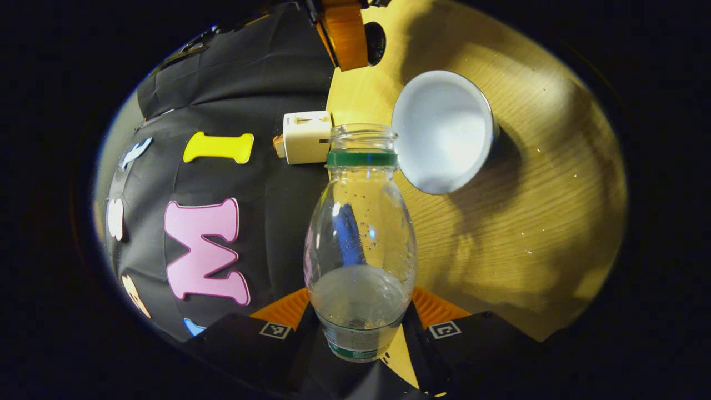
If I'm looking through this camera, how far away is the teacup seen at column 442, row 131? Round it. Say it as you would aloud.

ten centimetres

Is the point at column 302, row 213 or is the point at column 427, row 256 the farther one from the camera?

the point at column 302, row 213

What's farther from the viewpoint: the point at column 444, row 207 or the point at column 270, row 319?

the point at column 444, row 207

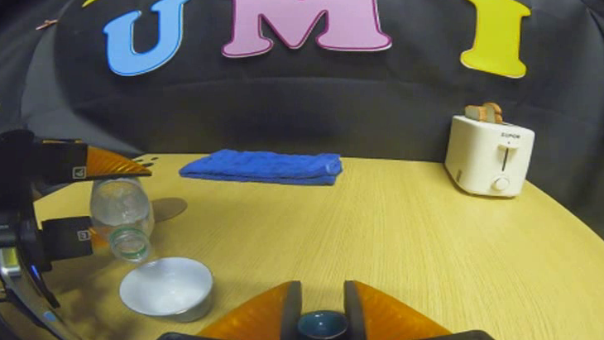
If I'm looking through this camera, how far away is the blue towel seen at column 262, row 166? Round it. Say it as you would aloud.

fifty-eight centimetres

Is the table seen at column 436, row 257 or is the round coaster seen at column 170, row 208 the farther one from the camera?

the round coaster

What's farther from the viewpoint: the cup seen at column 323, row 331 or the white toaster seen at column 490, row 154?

the white toaster

